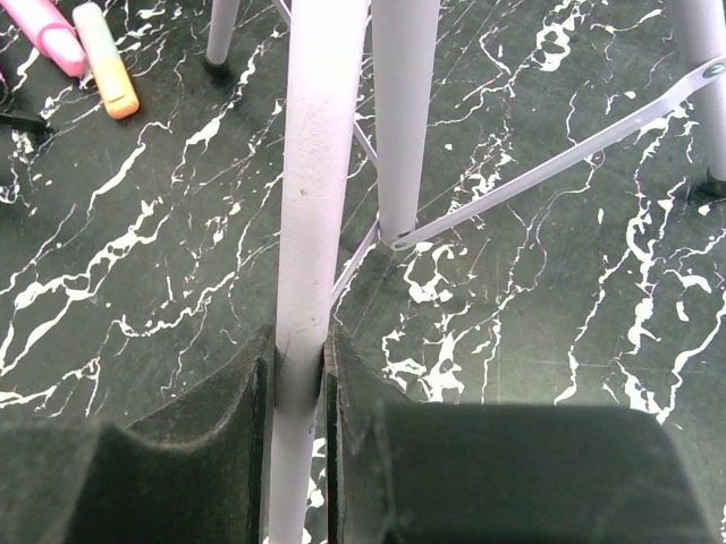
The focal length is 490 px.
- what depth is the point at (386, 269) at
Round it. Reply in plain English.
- Close to 30 cm.
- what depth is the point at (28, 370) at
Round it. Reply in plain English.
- Close to 29 cm.
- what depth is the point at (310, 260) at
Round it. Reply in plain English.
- Close to 11 cm.
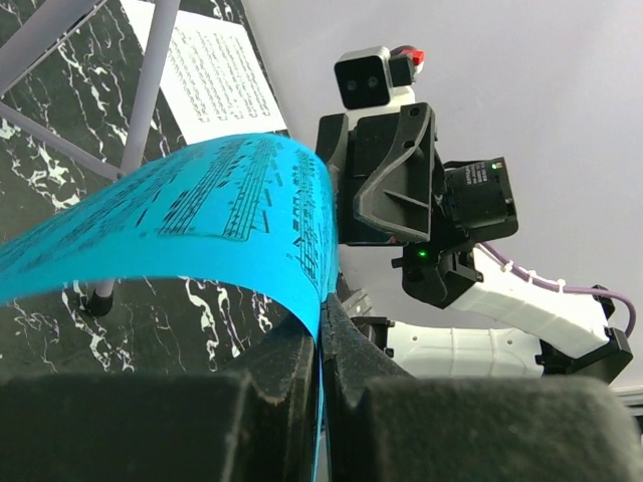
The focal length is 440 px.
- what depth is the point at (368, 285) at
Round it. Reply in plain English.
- Close to 91 cm.
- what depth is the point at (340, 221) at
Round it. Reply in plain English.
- Close to 32 cm.
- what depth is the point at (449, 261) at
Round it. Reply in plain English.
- Close to 42 cm.
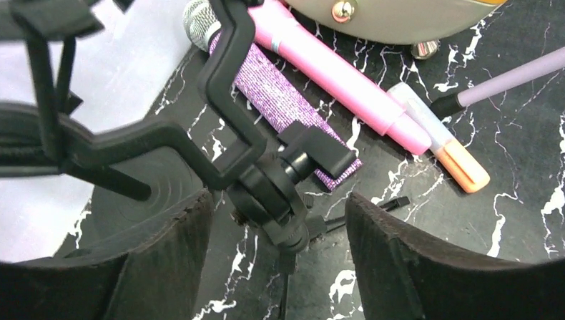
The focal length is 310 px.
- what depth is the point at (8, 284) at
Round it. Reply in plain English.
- Close to 4 cm.
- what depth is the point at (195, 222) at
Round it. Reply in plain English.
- Close to 12 cm.
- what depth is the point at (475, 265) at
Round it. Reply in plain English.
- Close to 6 cm.
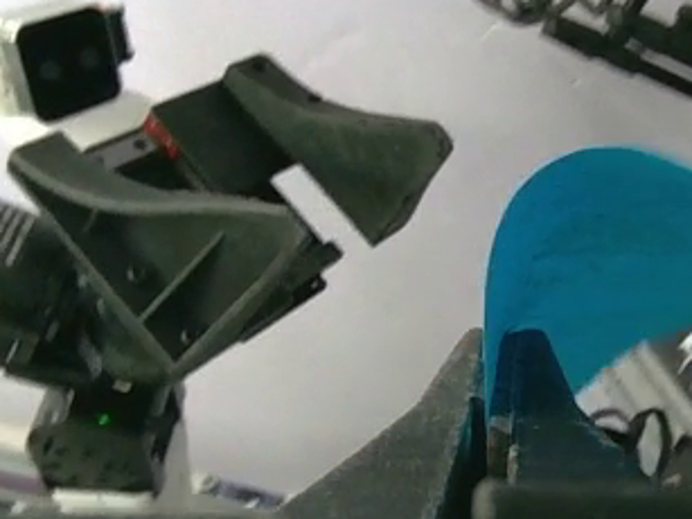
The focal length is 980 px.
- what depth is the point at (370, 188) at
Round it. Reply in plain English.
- Close to 41 cm.
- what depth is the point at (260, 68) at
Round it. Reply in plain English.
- Close to 44 cm.
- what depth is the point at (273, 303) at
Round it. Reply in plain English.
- Close to 37 cm.
